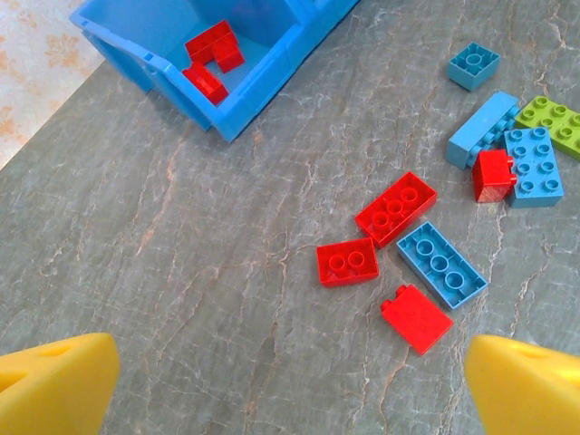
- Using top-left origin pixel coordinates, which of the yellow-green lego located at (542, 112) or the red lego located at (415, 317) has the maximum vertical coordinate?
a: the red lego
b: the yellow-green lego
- a: the red lego
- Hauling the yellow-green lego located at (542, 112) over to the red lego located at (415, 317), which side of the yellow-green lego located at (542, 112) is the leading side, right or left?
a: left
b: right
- a: left
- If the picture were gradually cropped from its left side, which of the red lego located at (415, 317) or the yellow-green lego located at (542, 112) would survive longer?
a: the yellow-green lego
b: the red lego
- a: the yellow-green lego
